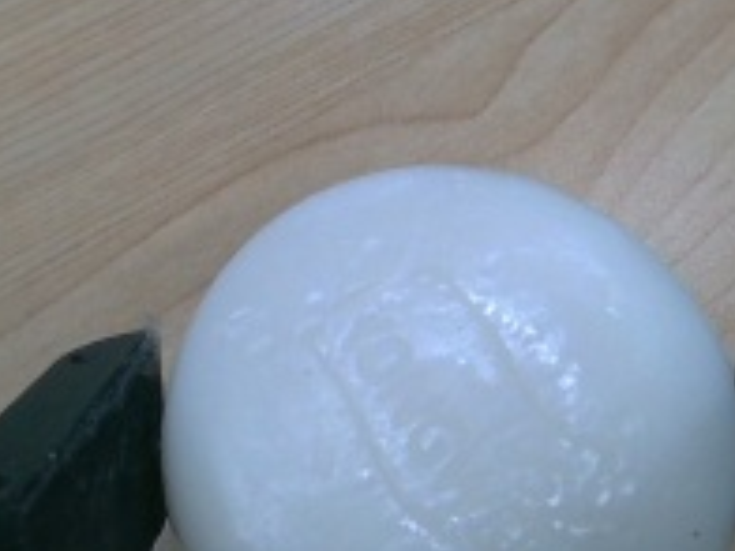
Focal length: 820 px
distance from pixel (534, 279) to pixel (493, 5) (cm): 9.0
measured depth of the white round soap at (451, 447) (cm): 7.0
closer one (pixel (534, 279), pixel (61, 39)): pixel (534, 279)
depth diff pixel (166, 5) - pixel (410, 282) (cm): 7.5
